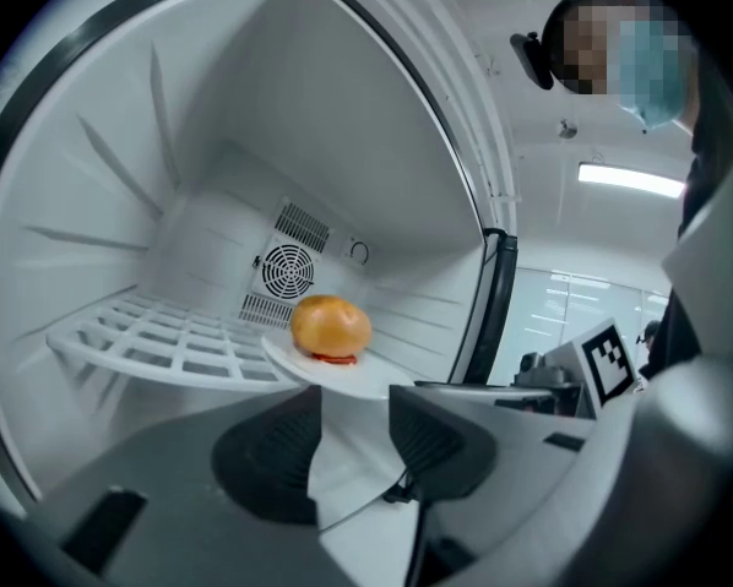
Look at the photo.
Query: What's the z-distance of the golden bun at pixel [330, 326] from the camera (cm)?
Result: 13.5
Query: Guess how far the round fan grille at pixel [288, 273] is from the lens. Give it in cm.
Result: 25.8
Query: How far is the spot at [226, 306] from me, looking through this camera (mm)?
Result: 209
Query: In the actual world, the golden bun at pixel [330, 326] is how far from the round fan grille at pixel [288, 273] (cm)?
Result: 16.0
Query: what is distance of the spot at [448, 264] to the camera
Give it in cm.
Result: 29.2
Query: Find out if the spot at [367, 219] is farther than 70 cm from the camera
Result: No
